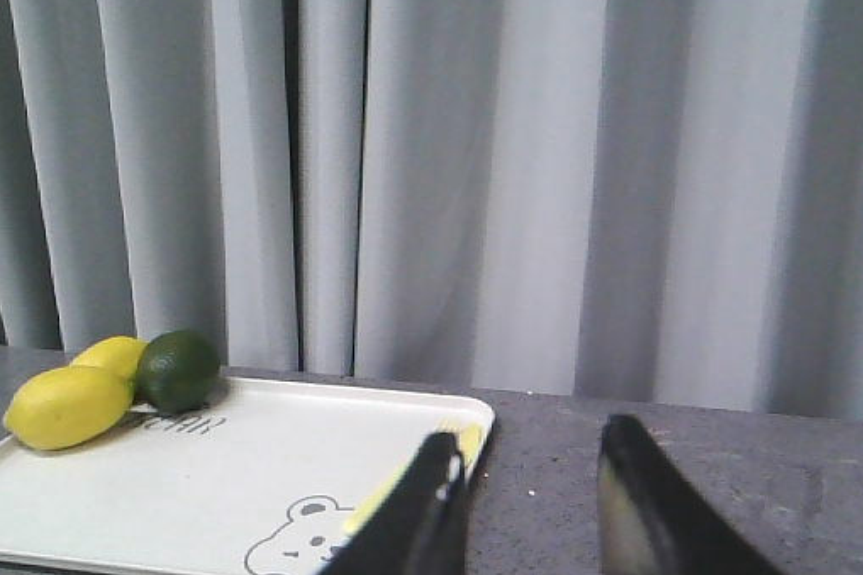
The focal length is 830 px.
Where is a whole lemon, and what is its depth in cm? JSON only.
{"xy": [72, 404], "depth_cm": 65.2}
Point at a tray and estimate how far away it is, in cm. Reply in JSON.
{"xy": [233, 494], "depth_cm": 61.5}
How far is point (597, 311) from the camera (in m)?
0.79
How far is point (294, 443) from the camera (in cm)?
68.8
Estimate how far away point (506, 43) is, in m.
0.75
